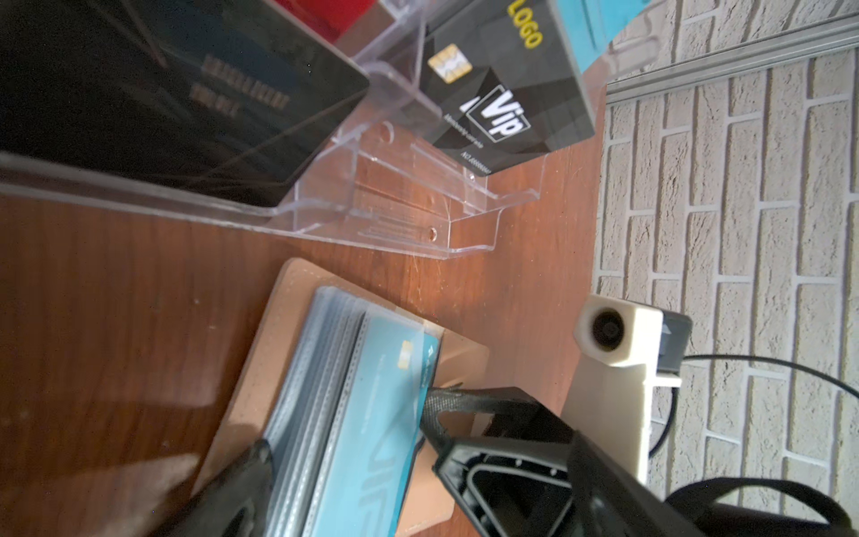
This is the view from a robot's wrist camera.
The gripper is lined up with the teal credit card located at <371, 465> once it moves 19 millimetres to the left and 29 millimetres down.
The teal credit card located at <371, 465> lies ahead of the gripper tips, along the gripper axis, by 16 millimetres.
